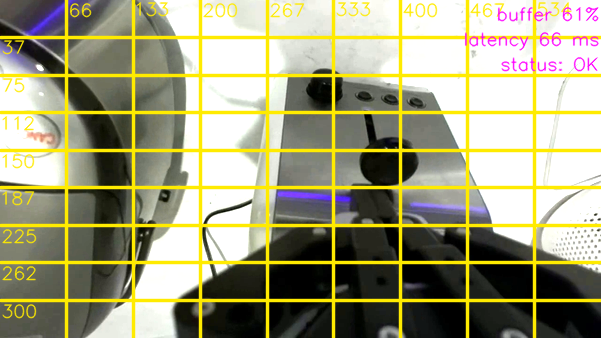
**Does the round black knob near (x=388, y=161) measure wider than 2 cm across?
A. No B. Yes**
B. Yes

